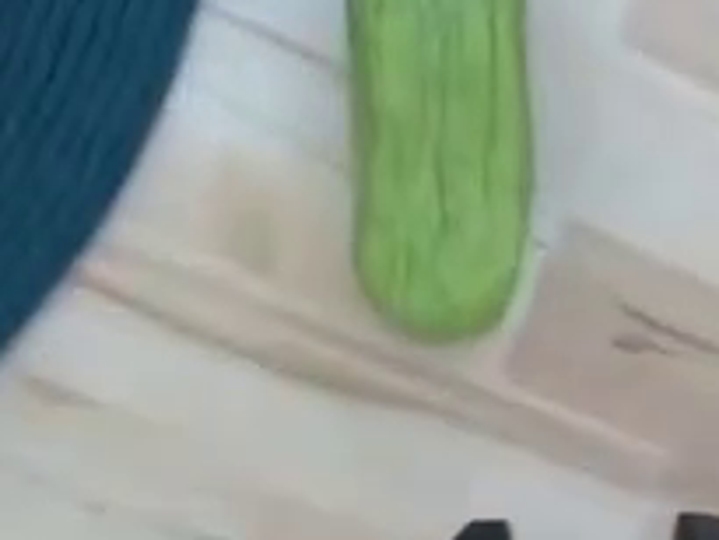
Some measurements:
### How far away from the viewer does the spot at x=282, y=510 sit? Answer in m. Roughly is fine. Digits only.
0.28

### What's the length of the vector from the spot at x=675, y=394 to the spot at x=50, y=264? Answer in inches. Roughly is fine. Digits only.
6

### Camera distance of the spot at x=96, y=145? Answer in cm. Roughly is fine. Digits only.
27

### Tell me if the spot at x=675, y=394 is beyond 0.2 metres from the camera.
yep

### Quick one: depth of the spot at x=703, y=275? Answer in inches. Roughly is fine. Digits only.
11

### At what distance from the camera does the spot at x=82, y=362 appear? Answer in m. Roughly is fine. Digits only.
0.28

